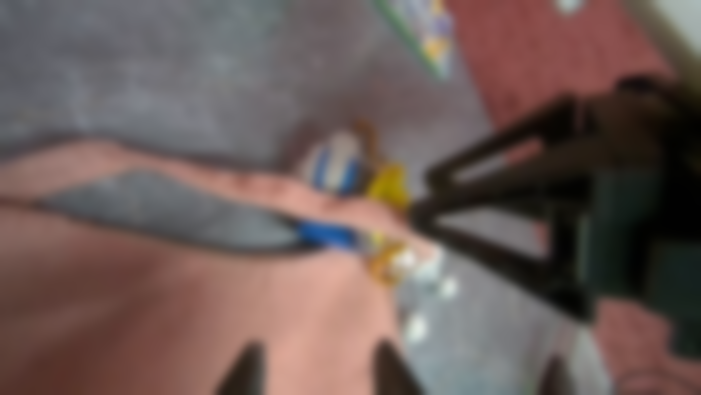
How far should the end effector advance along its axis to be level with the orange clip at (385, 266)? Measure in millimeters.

111 millimeters

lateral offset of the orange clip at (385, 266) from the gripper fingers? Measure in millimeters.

Right 55 millimeters

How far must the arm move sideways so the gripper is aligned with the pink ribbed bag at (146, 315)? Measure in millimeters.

Left 83 millimeters

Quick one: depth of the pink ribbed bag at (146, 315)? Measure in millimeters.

130 millimeters

